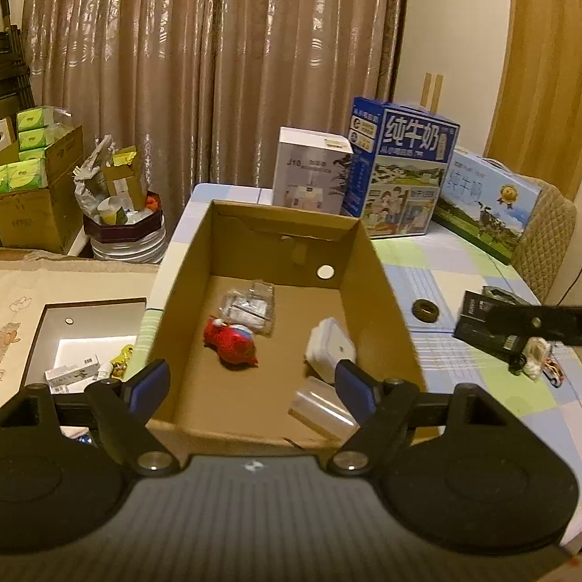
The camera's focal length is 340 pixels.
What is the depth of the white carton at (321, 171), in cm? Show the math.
Actual span ≈ 13.2 cm
Edges: (275, 165), (347, 175)
Span in the image = √((347 − 275)² + (175 − 165)²) = 73 px
Depth = focal length × actual span ÷ span in the image = 340 × 13.2 ÷ 73 = 61.5 cm
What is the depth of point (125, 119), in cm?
146.1
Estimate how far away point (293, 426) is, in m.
0.33
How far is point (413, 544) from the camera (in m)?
0.04
